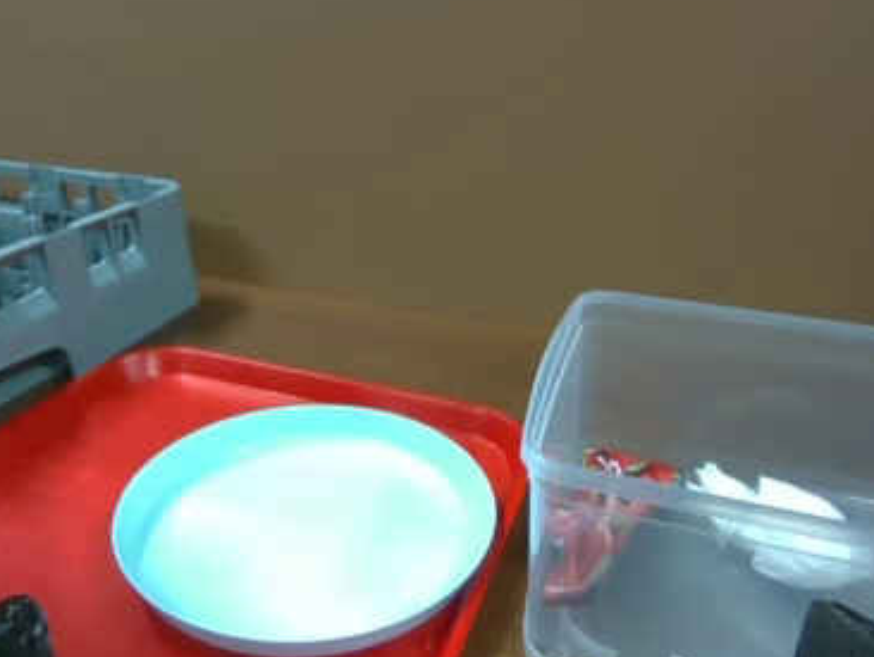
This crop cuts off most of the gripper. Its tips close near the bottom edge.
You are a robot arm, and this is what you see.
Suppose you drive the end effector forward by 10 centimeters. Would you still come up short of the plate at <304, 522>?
Yes
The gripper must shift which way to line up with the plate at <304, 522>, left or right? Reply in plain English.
The plate at <304, 522>? left.
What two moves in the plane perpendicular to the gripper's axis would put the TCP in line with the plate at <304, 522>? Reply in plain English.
You'd move 6.2 centimeters to the left and 17.2 centimeters down.
